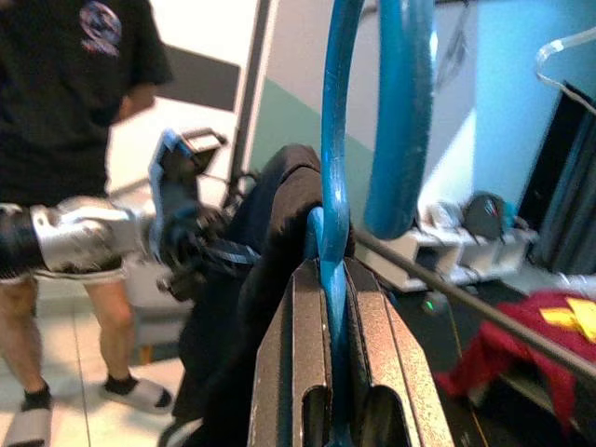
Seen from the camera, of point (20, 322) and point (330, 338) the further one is point (20, 322).
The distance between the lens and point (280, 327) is 0.076 m.
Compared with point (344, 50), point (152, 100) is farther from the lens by 0.876 m.
